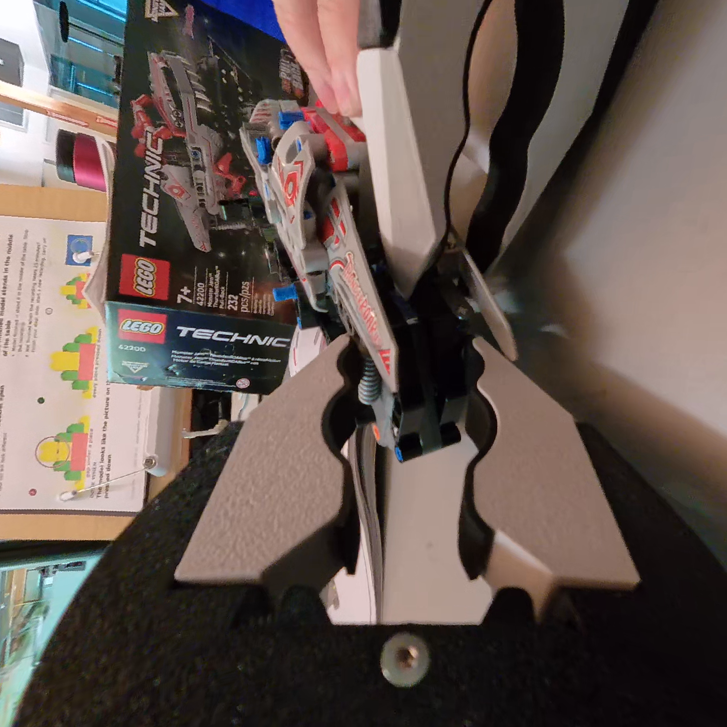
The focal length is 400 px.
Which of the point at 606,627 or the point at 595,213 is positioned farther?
the point at 595,213

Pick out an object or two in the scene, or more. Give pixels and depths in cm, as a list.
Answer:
- black Lego set box (178,224): 33.5 cm
- printed instruction sheet (17,359): 43.1 cm
- partly built Lego vehicle (344,261): 12.3 cm

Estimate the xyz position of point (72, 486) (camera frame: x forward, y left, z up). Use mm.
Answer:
(415, 272, -120)

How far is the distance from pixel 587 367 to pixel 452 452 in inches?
2.81

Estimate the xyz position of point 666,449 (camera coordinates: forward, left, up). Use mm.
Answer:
(93, -78, -22)

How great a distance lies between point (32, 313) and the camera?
17.16 inches

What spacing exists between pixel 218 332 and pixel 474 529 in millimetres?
318

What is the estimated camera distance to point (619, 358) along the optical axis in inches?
4.20

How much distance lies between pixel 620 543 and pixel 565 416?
1.34 inches

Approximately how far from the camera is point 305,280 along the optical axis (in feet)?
0.472

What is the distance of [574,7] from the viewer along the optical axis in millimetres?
97

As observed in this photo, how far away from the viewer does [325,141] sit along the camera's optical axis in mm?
128

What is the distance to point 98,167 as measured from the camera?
54.2cm

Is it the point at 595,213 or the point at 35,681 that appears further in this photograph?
the point at 595,213

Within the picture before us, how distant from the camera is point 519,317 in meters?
0.142

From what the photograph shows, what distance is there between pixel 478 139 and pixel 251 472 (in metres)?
0.160

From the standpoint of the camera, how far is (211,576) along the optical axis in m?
0.064
